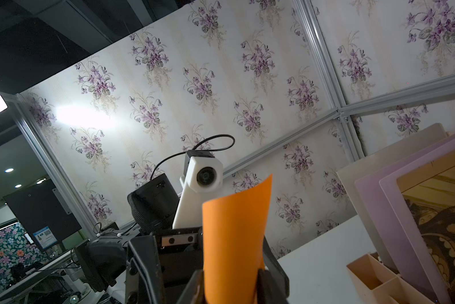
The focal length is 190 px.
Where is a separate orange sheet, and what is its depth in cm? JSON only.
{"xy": [235, 214], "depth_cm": 7.9}
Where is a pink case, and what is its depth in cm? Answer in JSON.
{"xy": [399, 206], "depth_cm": 34.0}
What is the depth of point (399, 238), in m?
0.378
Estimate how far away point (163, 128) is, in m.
0.724
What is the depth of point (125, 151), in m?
0.722
